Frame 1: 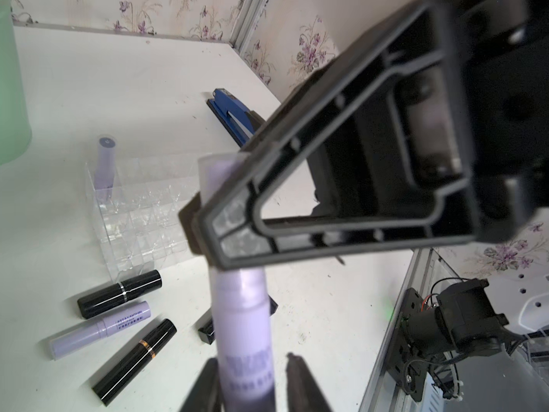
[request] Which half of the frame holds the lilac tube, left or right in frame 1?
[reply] left
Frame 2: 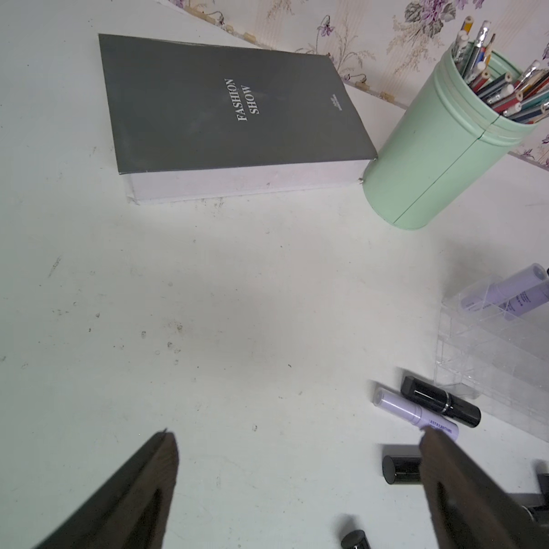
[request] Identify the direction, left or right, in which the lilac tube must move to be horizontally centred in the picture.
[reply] left
